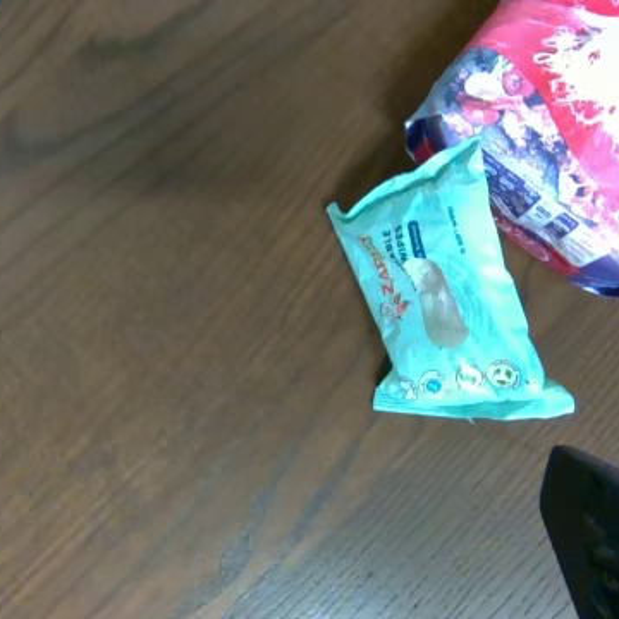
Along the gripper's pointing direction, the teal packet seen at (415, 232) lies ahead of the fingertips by 172 millimetres.
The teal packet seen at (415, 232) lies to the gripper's right.
